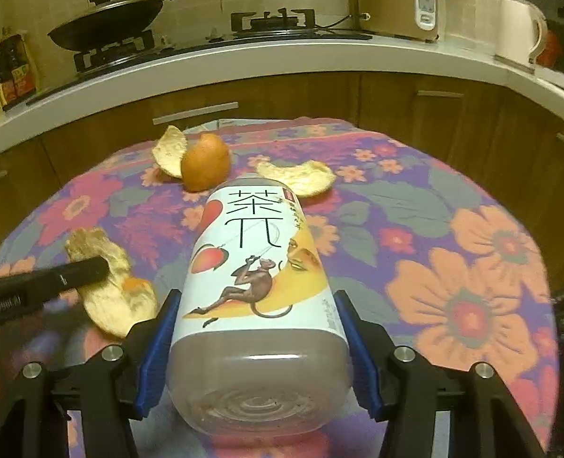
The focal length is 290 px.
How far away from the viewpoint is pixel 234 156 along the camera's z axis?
335mm

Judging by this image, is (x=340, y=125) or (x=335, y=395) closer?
(x=335, y=395)

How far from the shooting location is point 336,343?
87 mm

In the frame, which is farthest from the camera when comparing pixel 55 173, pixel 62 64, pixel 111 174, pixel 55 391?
pixel 62 64

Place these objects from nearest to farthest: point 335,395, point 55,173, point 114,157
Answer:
1. point 335,395
2. point 114,157
3. point 55,173

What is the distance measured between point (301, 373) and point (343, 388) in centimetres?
1.9

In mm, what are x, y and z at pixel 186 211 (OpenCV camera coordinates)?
(-90, -17, 264)

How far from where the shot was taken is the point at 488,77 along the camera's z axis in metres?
0.494

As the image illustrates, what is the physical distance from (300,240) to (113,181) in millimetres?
309

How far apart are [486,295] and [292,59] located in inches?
16.55

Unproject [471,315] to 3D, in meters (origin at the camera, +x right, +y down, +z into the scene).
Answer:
(0.129, 0.058, 0.160)

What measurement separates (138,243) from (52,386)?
193 mm

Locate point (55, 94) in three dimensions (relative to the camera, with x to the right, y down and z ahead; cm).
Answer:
(-40.7, -24.7, 36.6)

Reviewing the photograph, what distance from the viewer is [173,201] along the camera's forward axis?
280 millimetres

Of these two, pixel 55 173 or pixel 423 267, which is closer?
pixel 423 267

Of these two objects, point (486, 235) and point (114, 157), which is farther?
point (114, 157)

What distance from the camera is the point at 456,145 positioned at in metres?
0.622

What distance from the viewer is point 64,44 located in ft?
1.456

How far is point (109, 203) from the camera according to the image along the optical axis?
289mm

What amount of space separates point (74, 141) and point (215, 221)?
1.477 ft

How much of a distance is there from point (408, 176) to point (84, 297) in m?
0.307

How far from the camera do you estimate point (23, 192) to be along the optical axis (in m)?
0.410

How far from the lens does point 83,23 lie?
0.400 m
